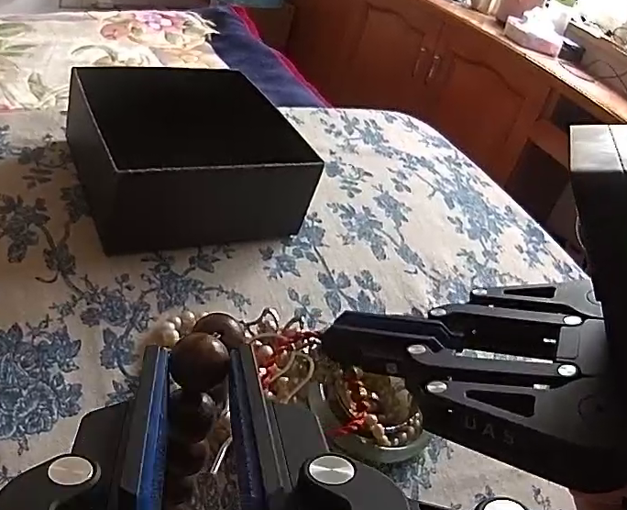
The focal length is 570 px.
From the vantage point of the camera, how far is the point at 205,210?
308 mm

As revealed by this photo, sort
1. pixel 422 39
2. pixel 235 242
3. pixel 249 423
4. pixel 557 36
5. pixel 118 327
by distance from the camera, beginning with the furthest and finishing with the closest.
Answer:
1. pixel 422 39
2. pixel 557 36
3. pixel 235 242
4. pixel 118 327
5. pixel 249 423

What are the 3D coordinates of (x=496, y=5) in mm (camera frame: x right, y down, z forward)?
(636, -793, 1669)

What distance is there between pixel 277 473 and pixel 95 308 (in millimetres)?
212

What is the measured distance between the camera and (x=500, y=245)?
0.45 m

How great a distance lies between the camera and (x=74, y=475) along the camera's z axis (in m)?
0.07

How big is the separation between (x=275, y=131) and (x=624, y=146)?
247 mm

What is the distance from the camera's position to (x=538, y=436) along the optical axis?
17.2 centimetres

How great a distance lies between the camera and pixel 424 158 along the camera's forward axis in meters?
0.53

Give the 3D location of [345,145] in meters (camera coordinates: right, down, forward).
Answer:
(0.029, -0.095, 0.489)

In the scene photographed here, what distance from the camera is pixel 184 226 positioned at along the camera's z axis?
30.8 cm

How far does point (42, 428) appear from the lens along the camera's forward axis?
0.682 ft

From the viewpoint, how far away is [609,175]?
15.1 cm

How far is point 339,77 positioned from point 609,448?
185.7 centimetres

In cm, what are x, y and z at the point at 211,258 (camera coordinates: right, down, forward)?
(-5.9, 0.2, 32.3)

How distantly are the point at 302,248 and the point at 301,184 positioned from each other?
0.04 m

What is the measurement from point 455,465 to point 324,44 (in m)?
1.85

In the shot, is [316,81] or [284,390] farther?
[316,81]

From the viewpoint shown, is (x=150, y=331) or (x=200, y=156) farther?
(x=200, y=156)

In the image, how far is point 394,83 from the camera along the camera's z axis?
5.609 feet

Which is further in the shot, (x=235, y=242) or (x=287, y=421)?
(x=235, y=242)

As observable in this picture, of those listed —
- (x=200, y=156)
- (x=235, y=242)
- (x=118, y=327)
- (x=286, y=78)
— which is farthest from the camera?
(x=286, y=78)

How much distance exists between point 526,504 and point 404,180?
0.29 meters
